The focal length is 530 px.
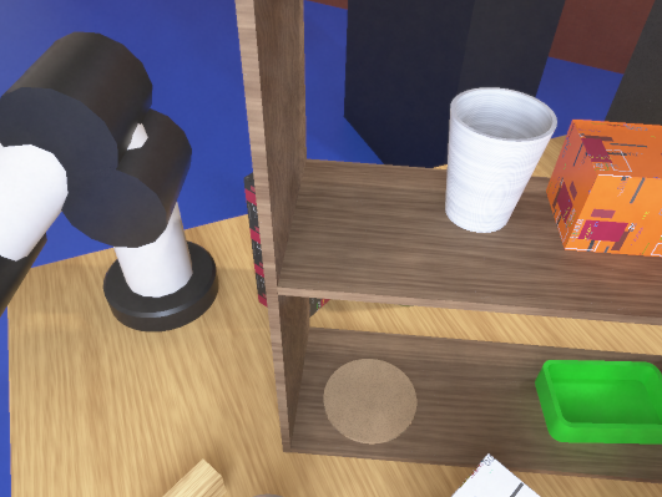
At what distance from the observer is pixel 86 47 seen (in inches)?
19.47

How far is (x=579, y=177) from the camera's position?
1.242 feet

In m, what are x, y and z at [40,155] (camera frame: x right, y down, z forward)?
(-0.254, -0.082, 0.480)

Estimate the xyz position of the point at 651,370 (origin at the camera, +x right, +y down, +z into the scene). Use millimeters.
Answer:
(352, 134, 569)

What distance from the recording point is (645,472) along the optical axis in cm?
51.5

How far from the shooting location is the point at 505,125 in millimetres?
403

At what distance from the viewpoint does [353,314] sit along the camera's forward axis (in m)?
0.667

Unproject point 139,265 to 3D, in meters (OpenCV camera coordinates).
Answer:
(-0.213, 0.020, 0.602)

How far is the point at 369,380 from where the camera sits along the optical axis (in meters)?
0.584

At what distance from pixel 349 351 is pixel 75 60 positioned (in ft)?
1.308

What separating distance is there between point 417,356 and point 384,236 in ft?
0.837

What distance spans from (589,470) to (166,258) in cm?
49.6

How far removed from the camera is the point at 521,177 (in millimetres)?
368

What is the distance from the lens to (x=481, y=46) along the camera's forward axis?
146.0 cm

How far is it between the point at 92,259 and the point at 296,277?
46.4 centimetres

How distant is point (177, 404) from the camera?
575 millimetres

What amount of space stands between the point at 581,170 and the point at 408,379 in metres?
0.306
